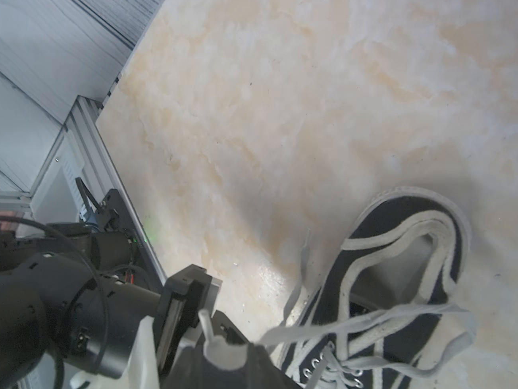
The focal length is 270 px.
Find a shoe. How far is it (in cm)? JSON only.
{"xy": [357, 337], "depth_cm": 18.3}
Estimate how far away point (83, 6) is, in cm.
41.9
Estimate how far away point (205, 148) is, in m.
0.351
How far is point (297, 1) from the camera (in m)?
0.287
